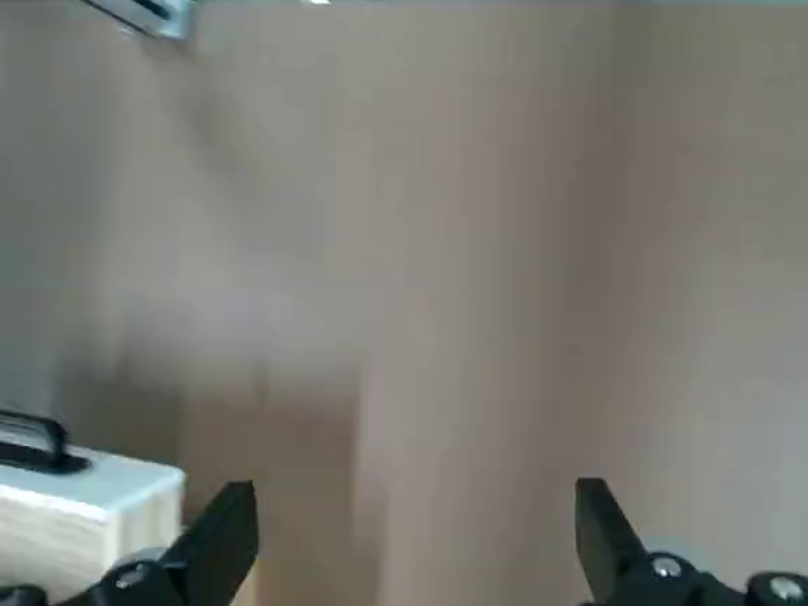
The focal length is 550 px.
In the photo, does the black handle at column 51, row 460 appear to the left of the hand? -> Yes
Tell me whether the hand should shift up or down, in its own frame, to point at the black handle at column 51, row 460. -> Down
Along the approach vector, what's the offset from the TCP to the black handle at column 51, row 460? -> Around 25.4 cm
